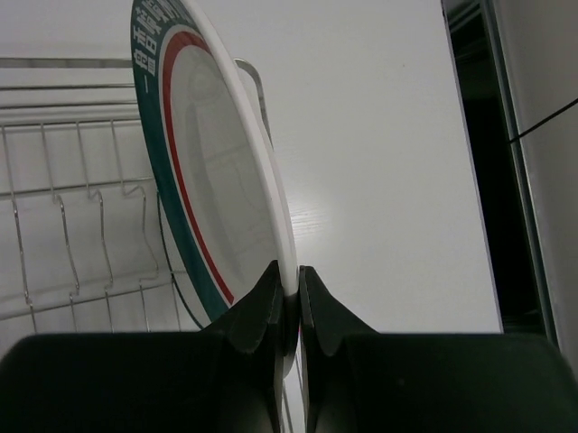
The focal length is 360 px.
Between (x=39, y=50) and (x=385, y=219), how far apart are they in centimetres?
43.4

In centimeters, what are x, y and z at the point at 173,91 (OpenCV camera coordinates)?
(-6.5, -6.9, 18.8)

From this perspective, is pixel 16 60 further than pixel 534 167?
No

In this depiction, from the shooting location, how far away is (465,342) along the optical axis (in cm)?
3.4

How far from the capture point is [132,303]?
36.6cm

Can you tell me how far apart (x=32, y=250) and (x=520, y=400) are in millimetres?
410

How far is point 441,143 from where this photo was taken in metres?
0.53

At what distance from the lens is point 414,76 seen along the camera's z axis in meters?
0.52

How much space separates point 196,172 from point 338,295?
11.54 inches

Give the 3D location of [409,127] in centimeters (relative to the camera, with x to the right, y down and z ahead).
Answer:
(16.4, -13.4, 50.7)

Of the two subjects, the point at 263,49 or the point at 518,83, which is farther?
the point at 518,83

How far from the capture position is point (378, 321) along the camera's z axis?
0.47 meters

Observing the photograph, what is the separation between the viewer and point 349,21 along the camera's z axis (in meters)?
0.48

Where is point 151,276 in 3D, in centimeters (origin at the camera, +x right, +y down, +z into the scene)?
(-15.2, 5.8, 37.3)

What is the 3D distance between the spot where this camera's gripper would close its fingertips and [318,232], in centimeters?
29.9

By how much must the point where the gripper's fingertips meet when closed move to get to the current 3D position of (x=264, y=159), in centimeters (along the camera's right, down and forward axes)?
(-0.6, -4.0, -4.4)

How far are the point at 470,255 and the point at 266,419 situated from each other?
0.53m

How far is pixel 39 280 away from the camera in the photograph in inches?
13.30

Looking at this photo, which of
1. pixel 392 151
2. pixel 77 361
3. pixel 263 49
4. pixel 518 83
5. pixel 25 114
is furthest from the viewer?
pixel 518 83

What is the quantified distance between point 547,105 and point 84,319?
772 mm

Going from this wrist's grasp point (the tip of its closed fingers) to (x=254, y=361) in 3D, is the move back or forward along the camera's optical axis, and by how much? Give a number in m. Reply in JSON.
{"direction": "back", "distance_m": 0.089}

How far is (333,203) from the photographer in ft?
1.50

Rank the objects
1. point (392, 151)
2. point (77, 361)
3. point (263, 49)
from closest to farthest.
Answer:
point (77, 361) < point (263, 49) < point (392, 151)

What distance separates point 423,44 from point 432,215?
0.26 meters

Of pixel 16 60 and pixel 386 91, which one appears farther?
pixel 386 91

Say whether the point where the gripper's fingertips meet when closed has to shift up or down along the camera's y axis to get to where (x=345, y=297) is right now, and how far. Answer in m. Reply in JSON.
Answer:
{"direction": "down", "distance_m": 0.076}

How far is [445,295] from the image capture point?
0.51 metres
